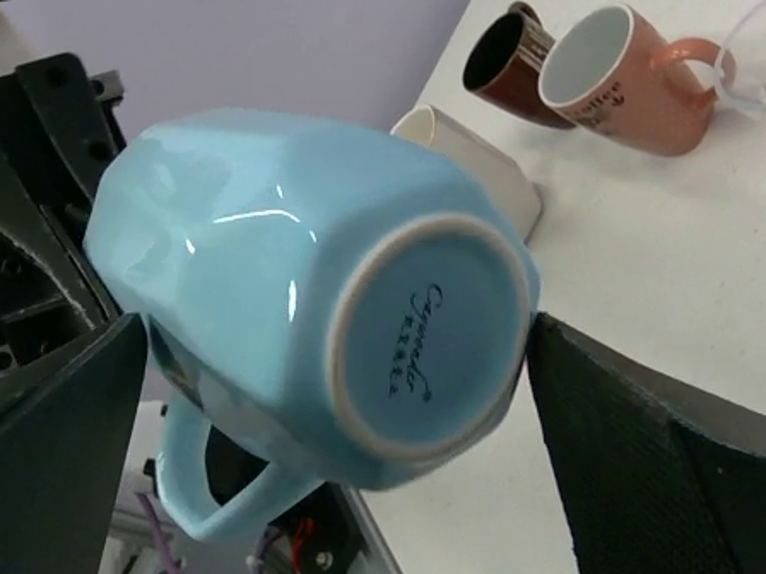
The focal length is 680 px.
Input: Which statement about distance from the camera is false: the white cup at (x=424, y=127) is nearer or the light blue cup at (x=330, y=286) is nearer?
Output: The white cup is nearer.
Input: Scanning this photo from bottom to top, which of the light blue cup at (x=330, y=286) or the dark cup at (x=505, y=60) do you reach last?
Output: The dark cup.
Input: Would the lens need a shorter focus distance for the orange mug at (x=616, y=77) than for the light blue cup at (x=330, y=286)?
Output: No.
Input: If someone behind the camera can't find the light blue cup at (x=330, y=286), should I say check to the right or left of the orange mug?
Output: Left.
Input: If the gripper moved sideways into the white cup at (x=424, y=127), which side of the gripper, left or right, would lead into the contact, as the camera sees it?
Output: Right.
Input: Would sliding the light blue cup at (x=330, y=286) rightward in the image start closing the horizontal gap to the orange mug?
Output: Yes.
